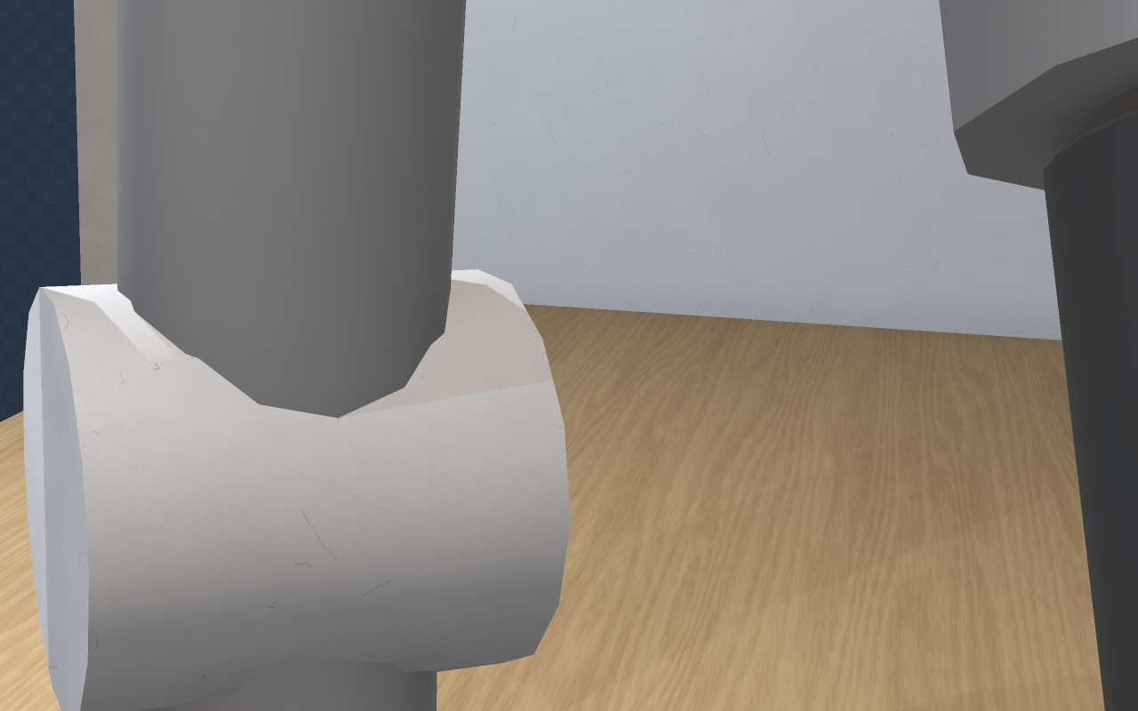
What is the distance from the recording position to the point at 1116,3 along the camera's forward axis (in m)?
0.121

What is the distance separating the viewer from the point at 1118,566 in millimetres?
135

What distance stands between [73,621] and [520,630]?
0.112 metres

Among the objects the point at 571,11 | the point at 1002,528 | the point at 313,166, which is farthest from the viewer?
the point at 571,11

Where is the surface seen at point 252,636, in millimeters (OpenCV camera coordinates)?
(-76, 67, 427)

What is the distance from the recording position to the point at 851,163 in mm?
1566

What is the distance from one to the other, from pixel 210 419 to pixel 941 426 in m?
0.903

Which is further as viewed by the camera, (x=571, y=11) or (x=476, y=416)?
(x=571, y=11)

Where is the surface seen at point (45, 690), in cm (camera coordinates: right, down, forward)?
(-22.1, 14.1, 75.7)

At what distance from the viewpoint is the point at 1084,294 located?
0.138 m

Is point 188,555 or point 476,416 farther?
point 476,416

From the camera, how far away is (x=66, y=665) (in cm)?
44.6

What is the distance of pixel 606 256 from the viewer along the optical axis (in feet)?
5.324

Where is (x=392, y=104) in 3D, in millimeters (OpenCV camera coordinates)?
(-41, -58, 414)

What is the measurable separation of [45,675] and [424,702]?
354 millimetres

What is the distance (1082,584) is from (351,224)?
2.054 ft

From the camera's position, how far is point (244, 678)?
0.440 meters

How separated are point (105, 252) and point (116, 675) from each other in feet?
8.294

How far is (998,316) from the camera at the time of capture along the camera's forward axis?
157.0 cm

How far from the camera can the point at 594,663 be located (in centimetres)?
80.6

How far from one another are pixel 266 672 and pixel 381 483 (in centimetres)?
5.7

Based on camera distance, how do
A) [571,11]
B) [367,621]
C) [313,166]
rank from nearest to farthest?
[313,166] → [367,621] → [571,11]

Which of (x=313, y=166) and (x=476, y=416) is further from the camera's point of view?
(x=476, y=416)
